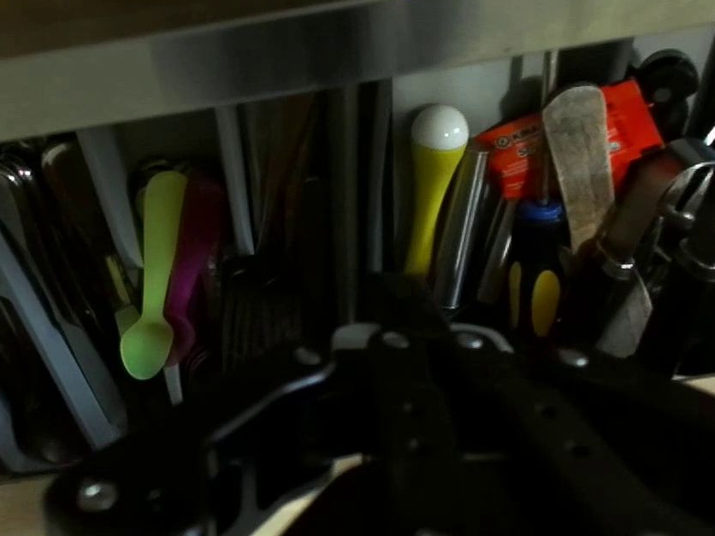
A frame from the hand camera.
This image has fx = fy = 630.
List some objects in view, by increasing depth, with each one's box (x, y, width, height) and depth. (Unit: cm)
- red packet: [476, 80, 187, 119], 29.2 cm
- yellow handled tool: [404, 105, 65, 174], 30.3 cm
- purple plastic spoon: [164, 173, 62, 192], 33.4 cm
- green plastic spoon: [120, 171, 66, 209], 39.4 cm

